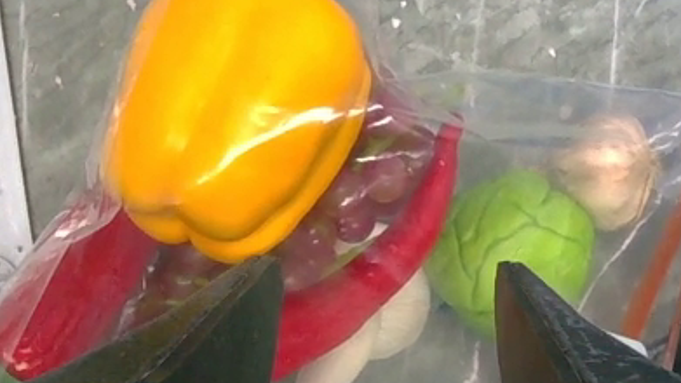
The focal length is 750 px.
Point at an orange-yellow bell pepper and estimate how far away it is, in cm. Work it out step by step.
Position in the image: (246, 79)
Edge pixels: (125, 73), (350, 150)
Size in the image = √((350 − 125)² + (150 − 73)²) = 238 px
Real size ≈ 6.9 cm
Distance from the camera = focal length × real size / size in the image = 750 × 6.9 / 238 = 21.7 cm
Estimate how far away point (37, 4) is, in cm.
26.0
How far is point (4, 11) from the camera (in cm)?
25.6
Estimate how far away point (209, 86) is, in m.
0.20
